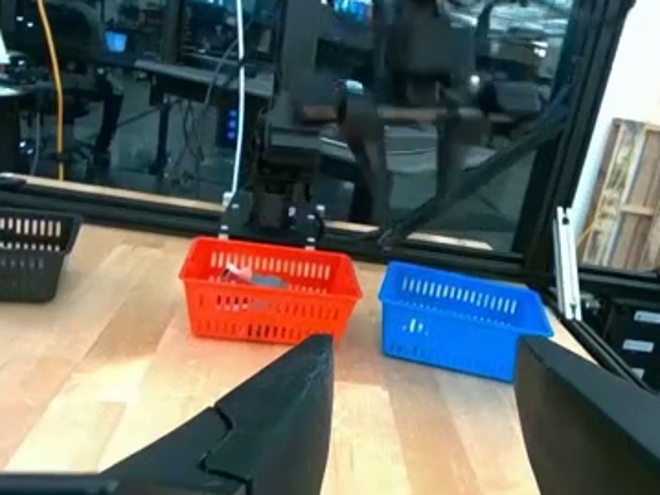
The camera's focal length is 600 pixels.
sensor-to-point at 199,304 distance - 50.1 cm
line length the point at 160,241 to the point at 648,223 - 324.4 cm
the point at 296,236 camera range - 73.3 cm
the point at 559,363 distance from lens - 8.7 cm
